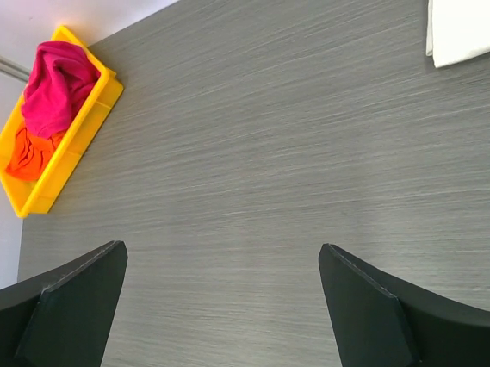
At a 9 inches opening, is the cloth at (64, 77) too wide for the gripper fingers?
no
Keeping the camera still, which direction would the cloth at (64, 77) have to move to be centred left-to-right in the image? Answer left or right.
right
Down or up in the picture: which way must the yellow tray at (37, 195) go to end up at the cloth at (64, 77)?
up
